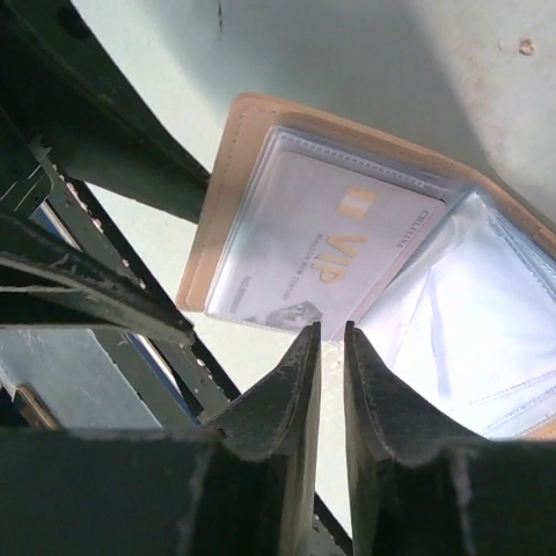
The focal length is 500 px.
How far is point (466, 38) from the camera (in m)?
0.140
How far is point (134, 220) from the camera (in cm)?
29.5
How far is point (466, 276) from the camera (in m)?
0.168
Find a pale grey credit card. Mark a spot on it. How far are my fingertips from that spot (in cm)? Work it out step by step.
Where the fingertips would meet: pixel (331, 335), depth ≈ 14.9 cm
Pale grey credit card: pixel (334, 226), depth ≈ 16.3 cm
Ahead = object depth − fingertip depth = 16.3 − 14.9 = 1.4 cm
Right of the fingertips ≈ 0.1 cm
Down from the fingertips ≈ -3.4 cm
Distance = √(ahead² + right² + down²) = √(1.4² + 0.1² + (-3.4)²) = 3.7 cm
